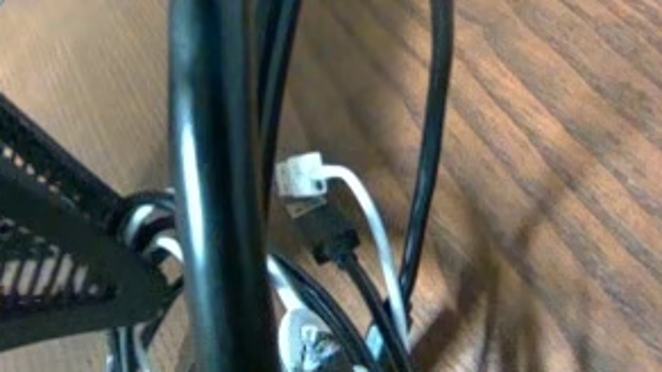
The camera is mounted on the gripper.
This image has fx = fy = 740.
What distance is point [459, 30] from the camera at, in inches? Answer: 9.4 inches
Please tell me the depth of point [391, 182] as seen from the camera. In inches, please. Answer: 9.3 inches
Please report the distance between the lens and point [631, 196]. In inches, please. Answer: 7.6 inches
